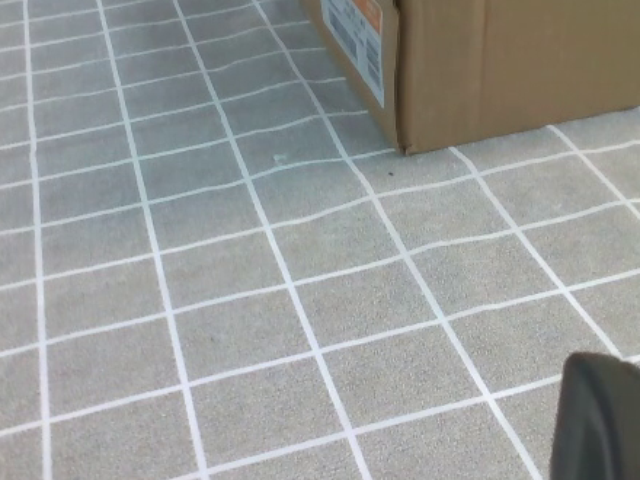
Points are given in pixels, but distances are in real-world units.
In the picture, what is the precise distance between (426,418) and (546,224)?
11.4 centimetres

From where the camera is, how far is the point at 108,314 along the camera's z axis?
340 mm

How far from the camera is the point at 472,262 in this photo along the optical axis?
1.143 feet

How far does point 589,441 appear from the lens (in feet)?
0.29

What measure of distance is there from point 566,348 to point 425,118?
5.32 inches

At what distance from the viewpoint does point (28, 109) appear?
18.70 inches

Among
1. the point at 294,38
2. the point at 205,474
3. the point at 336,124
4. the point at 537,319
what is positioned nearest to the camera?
the point at 205,474

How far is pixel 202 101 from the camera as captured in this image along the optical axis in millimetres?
468

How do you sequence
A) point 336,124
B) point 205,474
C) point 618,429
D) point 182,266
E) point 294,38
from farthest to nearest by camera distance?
point 294,38 > point 336,124 > point 182,266 > point 205,474 > point 618,429

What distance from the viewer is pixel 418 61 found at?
0.38 meters

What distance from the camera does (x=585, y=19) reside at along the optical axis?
392 millimetres

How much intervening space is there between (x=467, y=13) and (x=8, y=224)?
22.0 centimetres

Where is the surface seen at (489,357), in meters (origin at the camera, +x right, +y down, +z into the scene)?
(0.059, 0.041, 0.309)

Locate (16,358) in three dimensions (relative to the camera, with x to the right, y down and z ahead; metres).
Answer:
(-0.112, 0.044, 0.324)

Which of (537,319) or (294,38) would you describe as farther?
(294,38)

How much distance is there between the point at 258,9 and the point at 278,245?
24.2cm

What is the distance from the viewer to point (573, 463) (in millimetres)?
94

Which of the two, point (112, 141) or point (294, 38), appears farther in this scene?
point (294, 38)

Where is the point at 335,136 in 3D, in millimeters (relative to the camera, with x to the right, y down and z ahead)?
(7, -51, 430)

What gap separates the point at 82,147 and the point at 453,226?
193 mm

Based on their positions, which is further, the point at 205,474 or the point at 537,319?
the point at 537,319

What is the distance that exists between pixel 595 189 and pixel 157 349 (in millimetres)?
195

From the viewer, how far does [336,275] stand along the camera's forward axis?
34.8 centimetres
